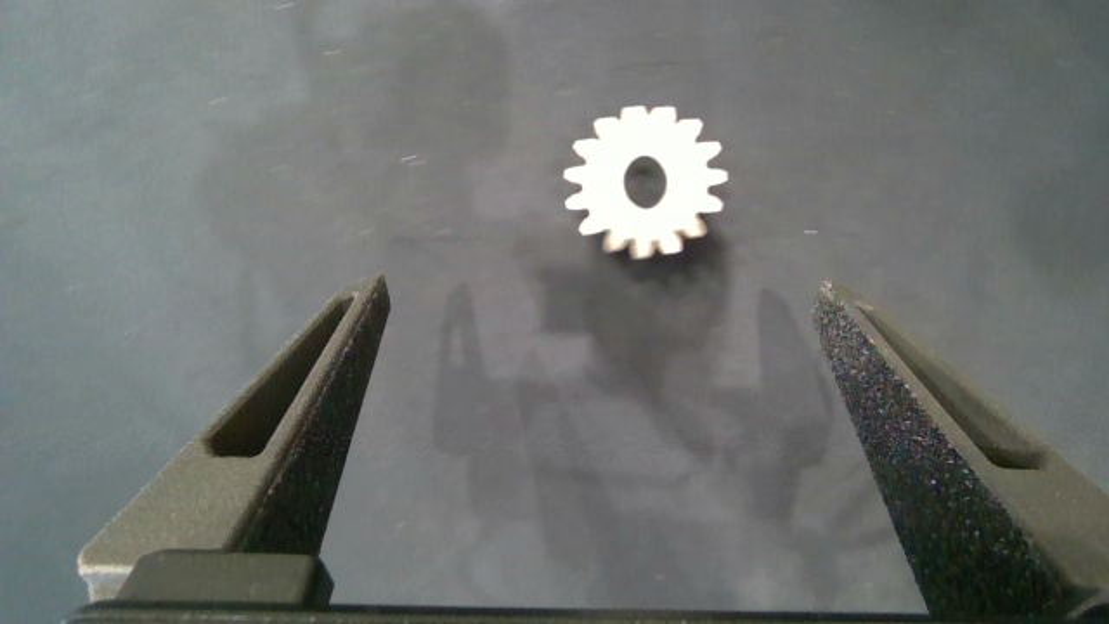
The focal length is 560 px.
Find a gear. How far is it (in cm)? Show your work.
Position in the image: (652, 136)
Edge pixels: (569, 182), (725, 182)
Apparent size = 725 - 569 = 156 px
Physical size ≈ 4.3 cm
Distance = focal length × physical size / apparent size = 560 × 4.3 / 156 = 15.4 cm
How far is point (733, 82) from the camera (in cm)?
17.5
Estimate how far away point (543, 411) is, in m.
0.192
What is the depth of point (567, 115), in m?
0.179
